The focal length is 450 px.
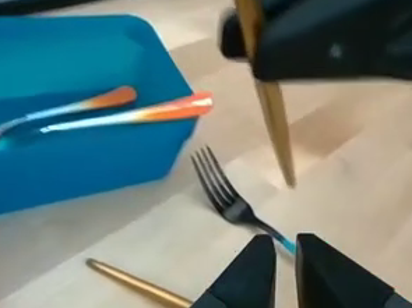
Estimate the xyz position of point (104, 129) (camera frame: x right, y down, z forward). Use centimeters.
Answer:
(-7.1, -1.7, 32.7)

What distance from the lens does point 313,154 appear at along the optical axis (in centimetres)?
41.7

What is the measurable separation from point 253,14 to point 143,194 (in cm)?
25.1

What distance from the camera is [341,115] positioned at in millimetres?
469

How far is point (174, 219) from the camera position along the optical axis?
331mm

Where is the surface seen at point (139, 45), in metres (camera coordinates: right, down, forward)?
(-0.054, -0.090, 0.383)

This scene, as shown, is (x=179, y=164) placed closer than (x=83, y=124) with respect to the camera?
No

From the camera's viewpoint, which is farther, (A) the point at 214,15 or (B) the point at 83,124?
(A) the point at 214,15

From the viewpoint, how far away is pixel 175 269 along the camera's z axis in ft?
0.995

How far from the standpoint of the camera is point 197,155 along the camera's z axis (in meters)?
0.379

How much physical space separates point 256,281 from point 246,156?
318mm

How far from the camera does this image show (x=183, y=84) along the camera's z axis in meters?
0.332

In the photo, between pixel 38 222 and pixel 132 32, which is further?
pixel 132 32

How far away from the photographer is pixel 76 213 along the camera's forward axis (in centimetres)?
31.4

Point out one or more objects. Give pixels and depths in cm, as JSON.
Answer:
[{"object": "blue tray", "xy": [14, 57], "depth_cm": 35.3}, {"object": "orange handle", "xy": [116, 98], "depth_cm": 39.5}]

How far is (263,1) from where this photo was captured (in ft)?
0.357

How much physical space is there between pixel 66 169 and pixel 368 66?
215 millimetres

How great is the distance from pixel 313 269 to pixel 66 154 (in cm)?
22.2
